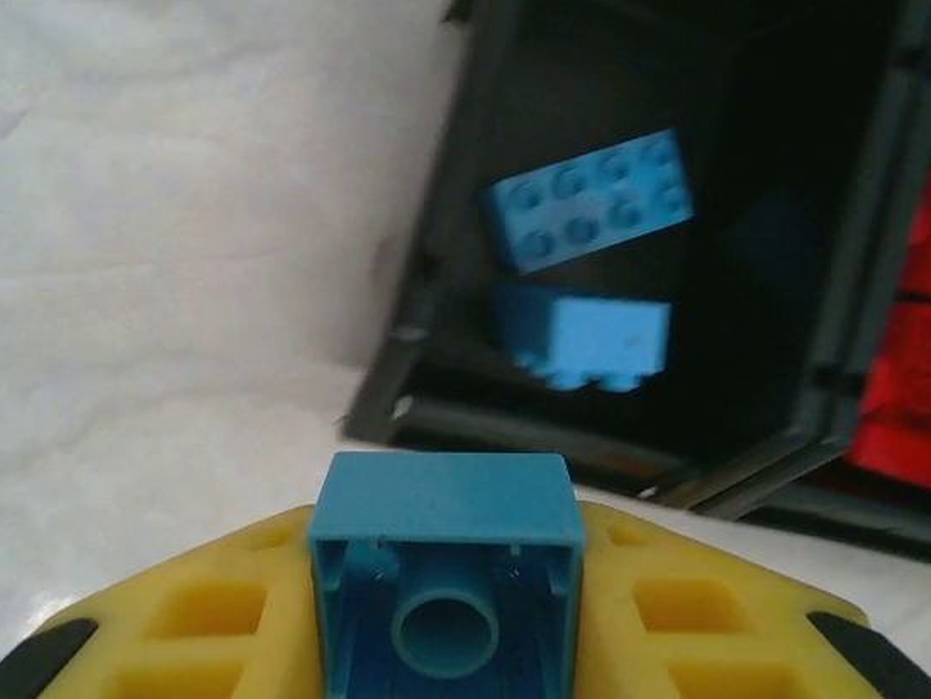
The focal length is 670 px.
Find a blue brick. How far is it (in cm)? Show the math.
Pixel: (448, 553)
Edges: (314, 575), (580, 575)
Span in the image = 580 - 314 = 266 px
Physical span: about 2.8 cm
Depth = focal length * physical span / span in the image = 670 * 2.8 / 266 = 7.1 cm
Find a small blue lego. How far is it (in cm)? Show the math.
Pixel: (574, 338)
Edges: (575, 387), (583, 296)
Span in the image = sqrt((583 - 575)^2 + (387 - 296)^2) = 91 px
Physical span: about 2.6 cm
Depth = focal length * physical span / span in the image = 670 * 2.6 / 91 = 19.1 cm
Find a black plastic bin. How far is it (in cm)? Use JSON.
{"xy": [750, 19], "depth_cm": 22.8}
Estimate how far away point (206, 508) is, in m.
0.225
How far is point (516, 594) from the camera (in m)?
0.077
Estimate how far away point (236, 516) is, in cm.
22.8
